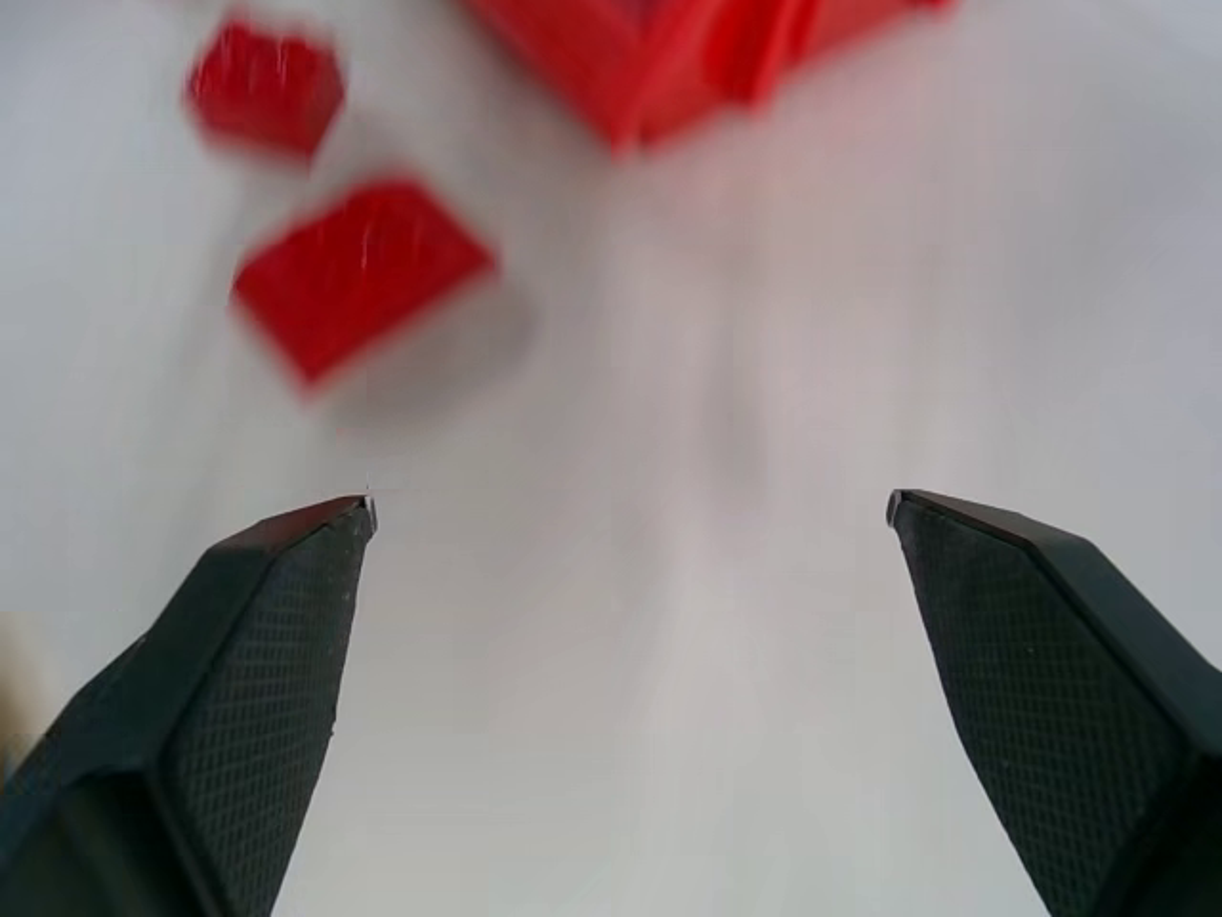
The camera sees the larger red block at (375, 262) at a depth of 18.8cm.
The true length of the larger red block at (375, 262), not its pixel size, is 5.5cm.
